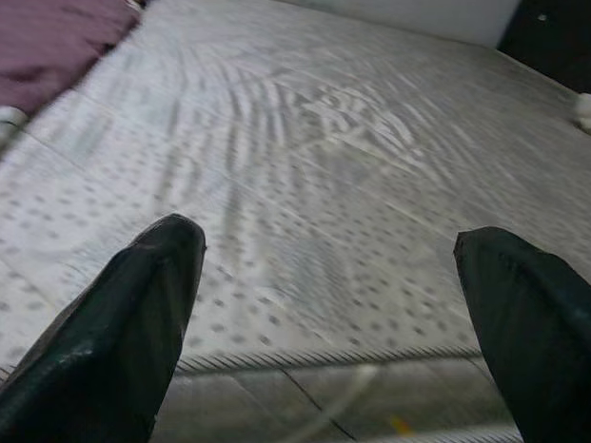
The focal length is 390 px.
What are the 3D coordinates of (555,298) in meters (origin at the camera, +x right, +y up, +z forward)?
(0.044, -0.013, 0.066)

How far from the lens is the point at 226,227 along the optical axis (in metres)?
0.348

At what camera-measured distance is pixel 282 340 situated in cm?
26.7

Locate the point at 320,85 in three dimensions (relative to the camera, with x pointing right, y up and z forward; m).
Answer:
(0.046, 0.249, 0.710)

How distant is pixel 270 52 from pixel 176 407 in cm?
73.6

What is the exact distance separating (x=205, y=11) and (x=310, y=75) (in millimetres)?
417

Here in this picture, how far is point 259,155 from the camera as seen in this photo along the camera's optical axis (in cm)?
46.2

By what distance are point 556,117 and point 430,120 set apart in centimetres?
47.3

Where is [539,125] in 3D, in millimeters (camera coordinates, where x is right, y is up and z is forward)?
(536, 212, 847)

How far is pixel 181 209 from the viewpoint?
1.163ft

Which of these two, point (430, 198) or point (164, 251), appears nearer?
point (164, 251)

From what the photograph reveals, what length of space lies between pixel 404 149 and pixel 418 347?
350mm

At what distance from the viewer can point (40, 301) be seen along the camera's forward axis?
252 millimetres

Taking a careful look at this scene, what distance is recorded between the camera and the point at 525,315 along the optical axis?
7.2cm

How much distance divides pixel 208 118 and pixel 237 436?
1.264 feet

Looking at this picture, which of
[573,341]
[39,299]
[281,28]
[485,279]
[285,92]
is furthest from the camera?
[281,28]

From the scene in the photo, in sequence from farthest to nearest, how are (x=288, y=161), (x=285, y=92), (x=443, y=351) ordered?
(x=285, y=92) → (x=288, y=161) → (x=443, y=351)

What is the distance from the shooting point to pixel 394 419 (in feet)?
0.910

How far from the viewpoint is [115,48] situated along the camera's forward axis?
634 millimetres

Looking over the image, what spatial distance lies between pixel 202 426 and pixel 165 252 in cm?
20.8

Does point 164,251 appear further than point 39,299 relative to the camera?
No

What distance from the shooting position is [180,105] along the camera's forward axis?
52.3 centimetres

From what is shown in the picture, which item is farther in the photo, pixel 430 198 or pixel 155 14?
pixel 155 14
